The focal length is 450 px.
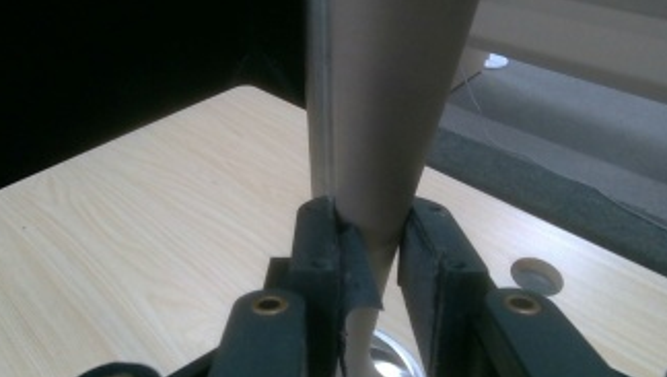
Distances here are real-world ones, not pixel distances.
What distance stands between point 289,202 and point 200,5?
2.720 ft

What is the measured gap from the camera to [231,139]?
2.028 ft

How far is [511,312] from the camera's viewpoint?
69 millimetres

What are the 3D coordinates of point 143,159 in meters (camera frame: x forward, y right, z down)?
(0.579, -0.248, -0.037)

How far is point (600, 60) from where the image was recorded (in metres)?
1.558

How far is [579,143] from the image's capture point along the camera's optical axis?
6.655 ft

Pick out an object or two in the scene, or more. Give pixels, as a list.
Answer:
- spatula [396, 99]

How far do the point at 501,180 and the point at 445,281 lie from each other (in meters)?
1.867

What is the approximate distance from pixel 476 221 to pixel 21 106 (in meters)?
0.864

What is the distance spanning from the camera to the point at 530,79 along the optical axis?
98.44 inches

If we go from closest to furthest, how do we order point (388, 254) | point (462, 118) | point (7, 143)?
point (388, 254)
point (7, 143)
point (462, 118)

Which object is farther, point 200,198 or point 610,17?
point 610,17

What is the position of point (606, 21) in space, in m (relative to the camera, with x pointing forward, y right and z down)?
(1.484, 0.892, -0.545)

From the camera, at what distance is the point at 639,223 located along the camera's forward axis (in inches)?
64.35

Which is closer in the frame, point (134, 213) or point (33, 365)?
point (33, 365)

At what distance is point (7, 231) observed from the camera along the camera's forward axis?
476mm

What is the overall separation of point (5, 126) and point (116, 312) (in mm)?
658

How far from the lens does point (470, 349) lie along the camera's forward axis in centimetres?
7.7
